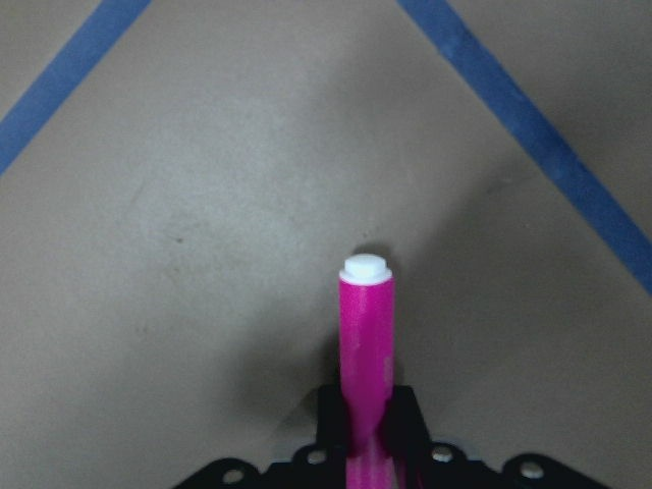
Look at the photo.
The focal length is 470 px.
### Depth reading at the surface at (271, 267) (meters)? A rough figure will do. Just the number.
0.15

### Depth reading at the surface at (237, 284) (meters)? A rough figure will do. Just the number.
0.15

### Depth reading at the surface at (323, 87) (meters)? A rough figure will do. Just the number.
0.14

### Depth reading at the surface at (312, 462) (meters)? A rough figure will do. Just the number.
0.11

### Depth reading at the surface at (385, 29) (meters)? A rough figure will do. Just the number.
0.13

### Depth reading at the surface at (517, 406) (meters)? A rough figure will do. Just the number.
0.16

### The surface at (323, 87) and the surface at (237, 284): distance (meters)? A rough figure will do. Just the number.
0.07

